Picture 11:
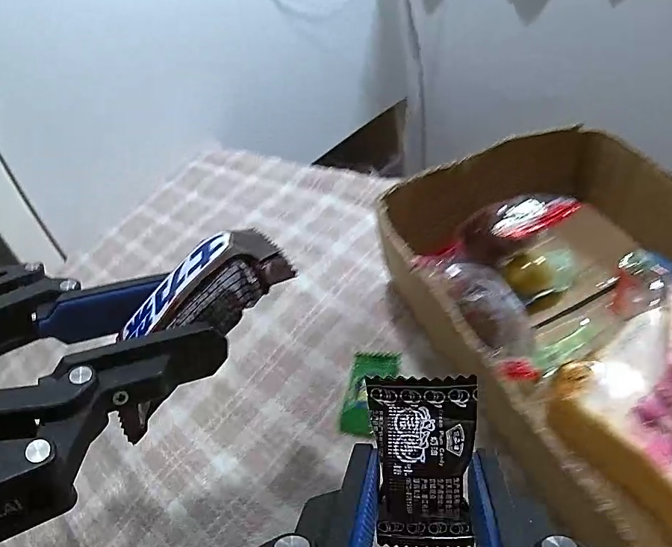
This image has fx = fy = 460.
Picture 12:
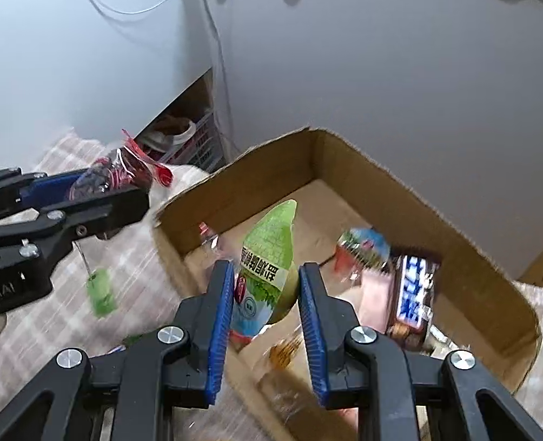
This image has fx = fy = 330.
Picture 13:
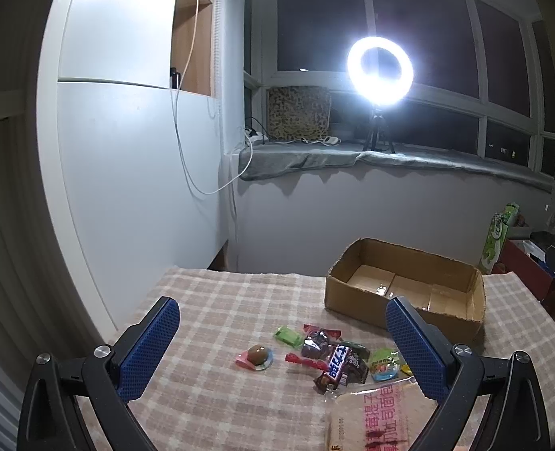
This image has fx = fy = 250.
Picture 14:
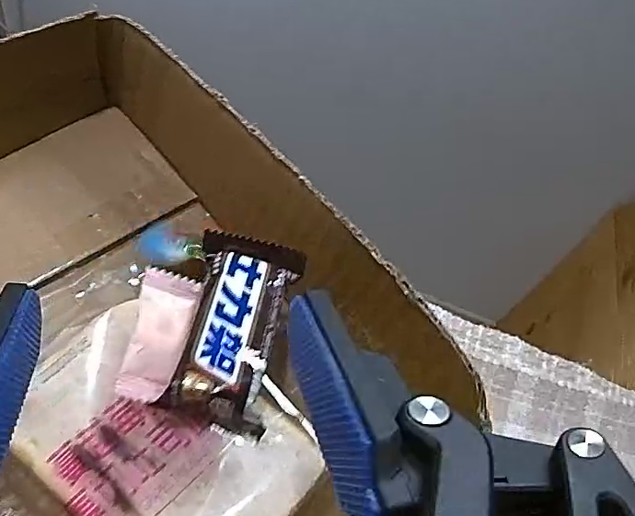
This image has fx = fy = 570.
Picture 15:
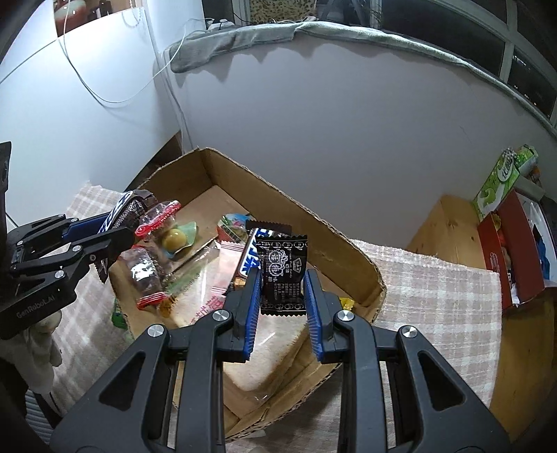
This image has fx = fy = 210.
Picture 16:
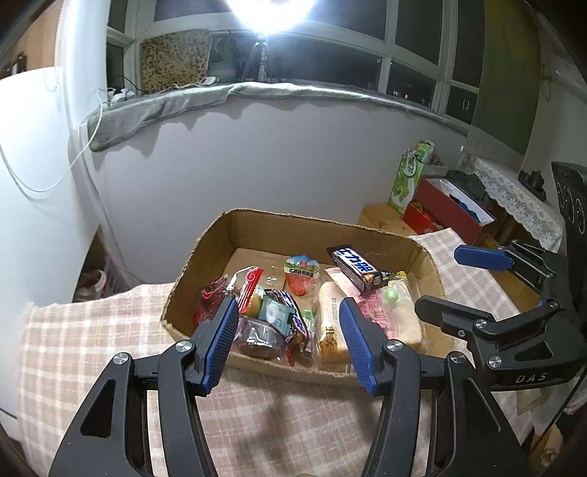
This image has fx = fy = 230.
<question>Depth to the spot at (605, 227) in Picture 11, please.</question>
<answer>27.7 cm</answer>
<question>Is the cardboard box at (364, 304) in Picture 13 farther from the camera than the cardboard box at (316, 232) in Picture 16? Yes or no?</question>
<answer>yes</answer>
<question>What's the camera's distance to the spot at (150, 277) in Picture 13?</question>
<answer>44.4 cm</answer>
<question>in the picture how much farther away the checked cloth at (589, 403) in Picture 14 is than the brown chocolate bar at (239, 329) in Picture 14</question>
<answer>8.6 cm</answer>
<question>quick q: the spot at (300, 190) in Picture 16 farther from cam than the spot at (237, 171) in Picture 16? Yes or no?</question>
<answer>yes</answer>
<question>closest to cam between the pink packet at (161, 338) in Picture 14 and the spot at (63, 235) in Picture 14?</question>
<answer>the pink packet at (161, 338) in Picture 14</answer>
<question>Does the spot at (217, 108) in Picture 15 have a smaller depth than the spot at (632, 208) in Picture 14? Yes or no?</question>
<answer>yes</answer>
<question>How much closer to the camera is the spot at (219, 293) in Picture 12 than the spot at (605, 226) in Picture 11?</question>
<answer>17.7 cm</answer>
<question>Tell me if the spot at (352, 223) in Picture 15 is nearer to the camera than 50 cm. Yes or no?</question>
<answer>no</answer>
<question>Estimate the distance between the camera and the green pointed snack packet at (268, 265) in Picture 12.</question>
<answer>11.3 cm</answer>
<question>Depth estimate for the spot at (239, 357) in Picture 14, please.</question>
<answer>18.3 cm</answer>
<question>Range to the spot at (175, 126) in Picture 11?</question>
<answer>49.7 cm</answer>
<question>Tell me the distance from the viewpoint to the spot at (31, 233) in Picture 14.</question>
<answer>24.2 cm</answer>
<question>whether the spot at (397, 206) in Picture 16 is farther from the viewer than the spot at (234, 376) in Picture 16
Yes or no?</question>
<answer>yes</answer>
